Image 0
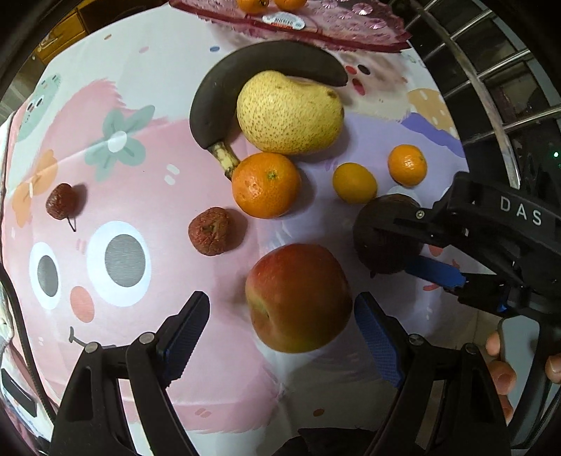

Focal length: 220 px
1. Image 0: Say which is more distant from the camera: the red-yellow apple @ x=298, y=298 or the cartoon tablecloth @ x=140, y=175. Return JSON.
{"estimate": "cartoon tablecloth"}
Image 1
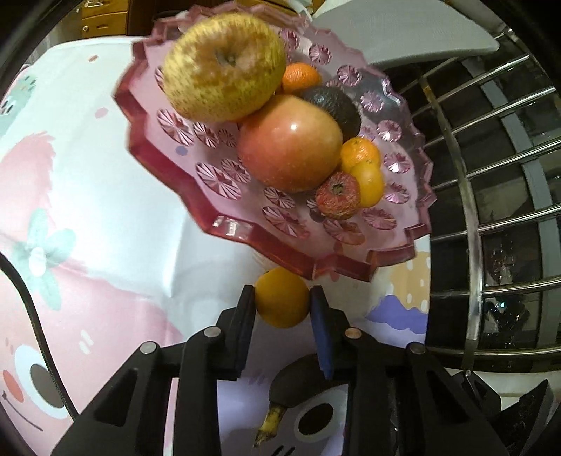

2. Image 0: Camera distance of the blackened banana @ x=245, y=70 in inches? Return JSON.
{"estimate_in": 4.5}
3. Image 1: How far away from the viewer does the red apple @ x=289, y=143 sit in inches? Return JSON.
{"estimate_in": 4.3}
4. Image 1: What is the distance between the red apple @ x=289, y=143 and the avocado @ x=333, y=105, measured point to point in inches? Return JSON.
{"estimate_in": 2.9}
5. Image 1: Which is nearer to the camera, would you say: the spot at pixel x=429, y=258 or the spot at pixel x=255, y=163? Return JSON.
{"estimate": "spot at pixel x=255, y=163"}
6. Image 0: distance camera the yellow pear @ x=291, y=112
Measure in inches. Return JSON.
{"estimate_in": 4.2}
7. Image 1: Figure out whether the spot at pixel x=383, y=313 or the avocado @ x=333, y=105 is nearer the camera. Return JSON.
{"estimate": "avocado @ x=333, y=105"}
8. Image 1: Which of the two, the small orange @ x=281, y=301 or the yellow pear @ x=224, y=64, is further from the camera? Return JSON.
{"estimate": "small orange"}
